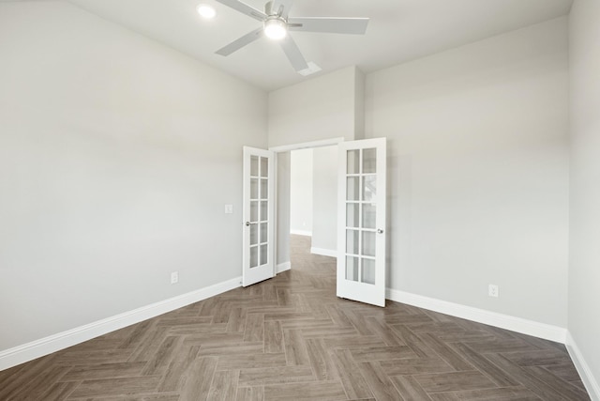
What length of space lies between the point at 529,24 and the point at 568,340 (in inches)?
121

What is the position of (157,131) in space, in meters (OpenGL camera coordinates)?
(-1.67, 0.80, -3.02)

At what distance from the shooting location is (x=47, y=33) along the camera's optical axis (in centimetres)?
225

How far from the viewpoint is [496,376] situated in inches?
80.0

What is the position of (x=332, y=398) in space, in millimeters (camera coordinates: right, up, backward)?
(225, -1375, -1795)

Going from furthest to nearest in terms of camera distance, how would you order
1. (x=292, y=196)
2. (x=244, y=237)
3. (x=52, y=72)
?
(x=292, y=196) → (x=244, y=237) → (x=52, y=72)

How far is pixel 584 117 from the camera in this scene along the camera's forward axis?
2066 millimetres

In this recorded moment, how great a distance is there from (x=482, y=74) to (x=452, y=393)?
312 centimetres

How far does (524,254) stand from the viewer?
8.70 feet

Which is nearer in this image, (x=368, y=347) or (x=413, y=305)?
(x=368, y=347)

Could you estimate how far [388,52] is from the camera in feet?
10.5

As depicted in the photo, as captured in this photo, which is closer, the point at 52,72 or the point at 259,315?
the point at 52,72

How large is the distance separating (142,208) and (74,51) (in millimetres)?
1594

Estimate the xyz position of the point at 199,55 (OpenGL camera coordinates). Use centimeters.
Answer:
(-129, 185, -332)

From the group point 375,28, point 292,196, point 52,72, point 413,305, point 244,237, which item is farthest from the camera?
point 292,196

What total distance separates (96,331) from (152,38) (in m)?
3.18

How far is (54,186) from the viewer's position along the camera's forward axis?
2.29 m

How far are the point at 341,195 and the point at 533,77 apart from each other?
7.73ft

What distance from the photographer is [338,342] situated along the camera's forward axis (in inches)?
98.4

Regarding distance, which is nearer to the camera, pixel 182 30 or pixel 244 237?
pixel 182 30

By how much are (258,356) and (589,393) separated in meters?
2.46

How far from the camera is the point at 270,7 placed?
6.42 feet

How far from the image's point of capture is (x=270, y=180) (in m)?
4.32
